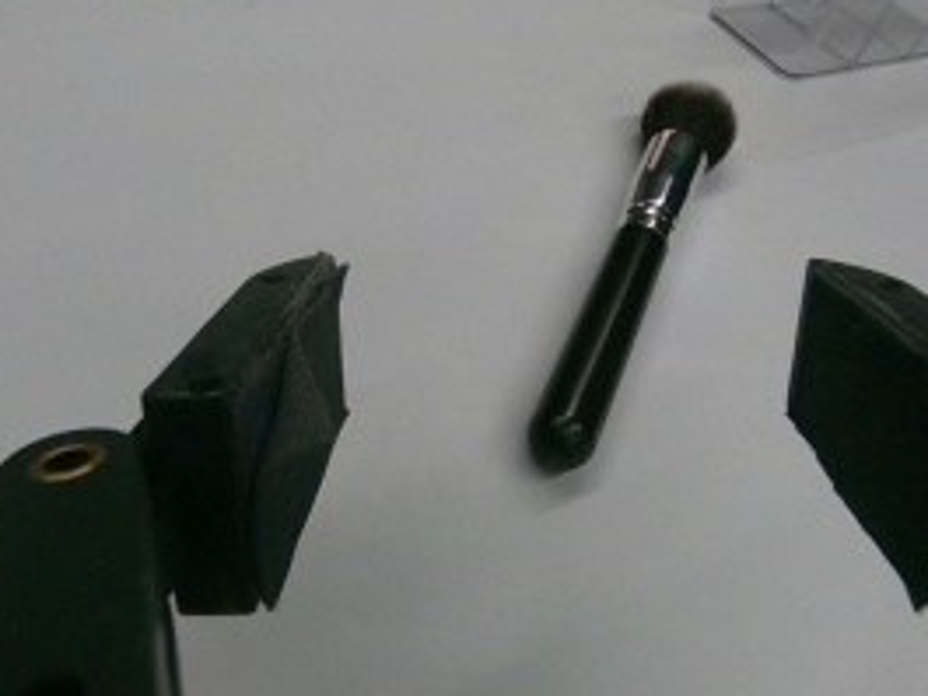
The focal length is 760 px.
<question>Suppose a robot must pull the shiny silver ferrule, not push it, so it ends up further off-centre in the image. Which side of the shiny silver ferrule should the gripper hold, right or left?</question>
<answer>right</answer>
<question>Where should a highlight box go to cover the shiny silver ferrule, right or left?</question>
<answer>right</answer>
